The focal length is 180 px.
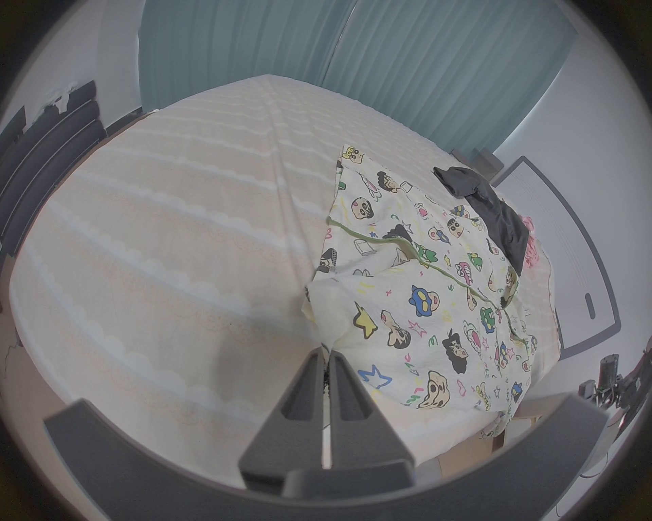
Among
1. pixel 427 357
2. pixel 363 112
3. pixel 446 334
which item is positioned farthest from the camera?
pixel 363 112

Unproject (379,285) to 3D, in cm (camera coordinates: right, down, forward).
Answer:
(5.1, 2.3, 16.2)

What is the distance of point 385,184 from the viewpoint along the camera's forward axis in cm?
30.9

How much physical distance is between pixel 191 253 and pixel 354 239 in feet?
0.592

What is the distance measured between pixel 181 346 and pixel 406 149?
2.582ft

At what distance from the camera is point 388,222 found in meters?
0.245

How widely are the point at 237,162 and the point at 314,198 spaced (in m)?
0.130

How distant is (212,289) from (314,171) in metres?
0.224

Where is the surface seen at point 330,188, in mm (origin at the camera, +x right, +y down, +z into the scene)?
(7, -107, 250)

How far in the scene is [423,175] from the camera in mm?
461

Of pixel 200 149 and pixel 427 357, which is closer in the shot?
pixel 427 357

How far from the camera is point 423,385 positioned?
0.432 ft

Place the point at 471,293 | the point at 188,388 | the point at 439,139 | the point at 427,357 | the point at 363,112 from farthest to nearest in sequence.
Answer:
the point at 439,139, the point at 363,112, the point at 471,293, the point at 427,357, the point at 188,388

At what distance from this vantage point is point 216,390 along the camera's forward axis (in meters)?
0.098

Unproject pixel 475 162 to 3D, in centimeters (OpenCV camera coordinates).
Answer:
(149.9, -97.6, 127.2)

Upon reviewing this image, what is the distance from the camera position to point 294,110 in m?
0.409

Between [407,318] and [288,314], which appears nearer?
[288,314]

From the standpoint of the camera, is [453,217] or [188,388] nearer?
[188,388]

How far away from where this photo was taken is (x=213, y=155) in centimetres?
21.5

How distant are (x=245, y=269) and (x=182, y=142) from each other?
27.8cm

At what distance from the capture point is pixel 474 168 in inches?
49.00

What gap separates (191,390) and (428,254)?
316 mm

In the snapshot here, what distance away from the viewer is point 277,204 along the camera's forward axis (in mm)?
202
